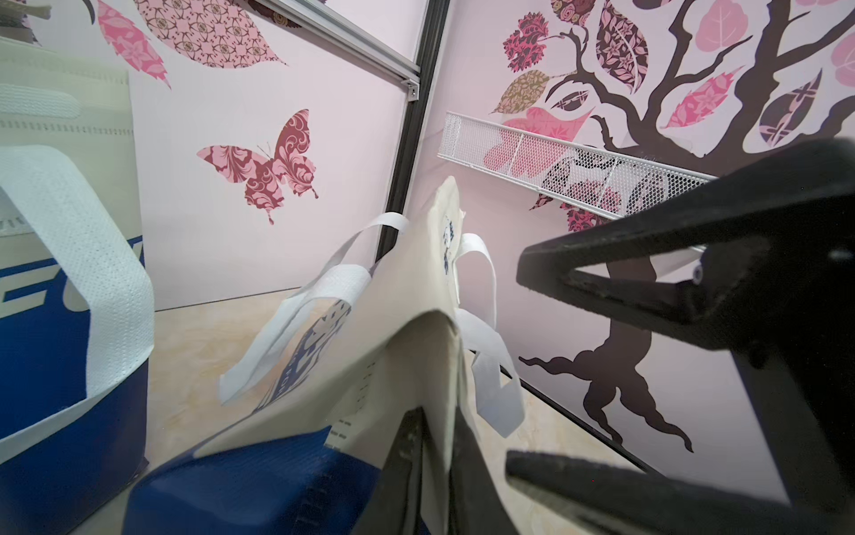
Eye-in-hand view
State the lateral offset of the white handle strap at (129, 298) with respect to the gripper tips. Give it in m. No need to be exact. left: 0.14 meters
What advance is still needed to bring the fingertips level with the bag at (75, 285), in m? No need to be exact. 0.04 meters
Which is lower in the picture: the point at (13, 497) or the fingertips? the point at (13, 497)
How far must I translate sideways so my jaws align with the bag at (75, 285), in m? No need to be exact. left: 0.14 meters
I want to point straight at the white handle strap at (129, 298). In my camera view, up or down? up
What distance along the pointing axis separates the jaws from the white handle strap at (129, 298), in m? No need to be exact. 0.05 meters
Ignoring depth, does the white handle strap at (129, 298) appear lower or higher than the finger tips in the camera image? higher
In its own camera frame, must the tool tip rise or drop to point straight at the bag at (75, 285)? up
